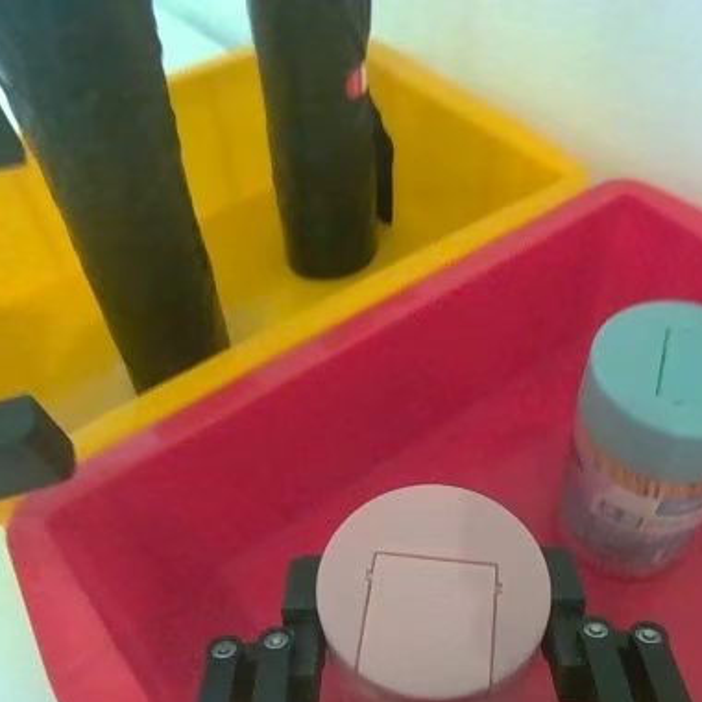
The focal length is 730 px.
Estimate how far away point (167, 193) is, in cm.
21.4
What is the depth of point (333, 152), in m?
0.28
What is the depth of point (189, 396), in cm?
20.3
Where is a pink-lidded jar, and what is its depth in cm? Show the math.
Location: (435, 588)
Opposite edges: (316, 593), (551, 593)
Apparent span = 551 - 316 = 235 px
Real span ~ 4.9 cm
Depth = focal length * real span / apparent span = 730 * 4.9 / 235 = 15.2 cm
